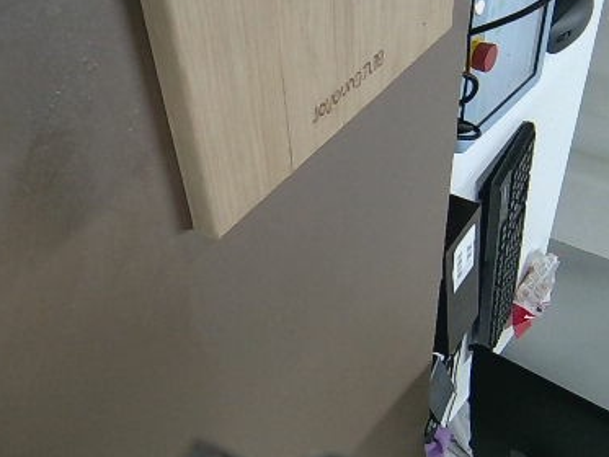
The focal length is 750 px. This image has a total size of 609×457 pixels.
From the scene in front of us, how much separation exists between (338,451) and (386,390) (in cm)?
8.3

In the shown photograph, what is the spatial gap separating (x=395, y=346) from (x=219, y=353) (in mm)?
298

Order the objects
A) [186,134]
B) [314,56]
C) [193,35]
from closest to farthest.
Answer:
1. [193,35]
2. [186,134]
3. [314,56]

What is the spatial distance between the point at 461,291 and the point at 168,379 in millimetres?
614

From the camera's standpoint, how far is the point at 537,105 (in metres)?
1.146

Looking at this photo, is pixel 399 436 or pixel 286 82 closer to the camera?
pixel 286 82

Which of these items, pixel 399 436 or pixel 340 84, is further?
pixel 399 436

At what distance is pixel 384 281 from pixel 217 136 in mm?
315

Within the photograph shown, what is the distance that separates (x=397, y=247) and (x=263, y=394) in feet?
0.579

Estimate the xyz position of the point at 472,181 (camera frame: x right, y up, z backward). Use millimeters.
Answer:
(221, 61, -1035)

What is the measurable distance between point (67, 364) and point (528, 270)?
128.1 centimetres

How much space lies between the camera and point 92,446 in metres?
0.379

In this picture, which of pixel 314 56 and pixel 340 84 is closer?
pixel 314 56

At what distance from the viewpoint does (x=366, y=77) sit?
0.442 metres

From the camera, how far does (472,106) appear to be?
846 mm

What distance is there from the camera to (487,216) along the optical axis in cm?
109.7

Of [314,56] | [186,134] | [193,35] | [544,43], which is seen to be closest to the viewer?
[193,35]

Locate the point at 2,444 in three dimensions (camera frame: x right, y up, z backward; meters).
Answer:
(-0.135, -0.097, -0.323)

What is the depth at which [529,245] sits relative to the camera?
4.763 feet

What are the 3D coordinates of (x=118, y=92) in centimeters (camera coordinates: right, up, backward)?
(-7.7, 5.6, -30.7)

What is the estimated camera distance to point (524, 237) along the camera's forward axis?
1.401m

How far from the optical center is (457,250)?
2.904ft

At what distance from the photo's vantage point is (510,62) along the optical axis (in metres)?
0.896
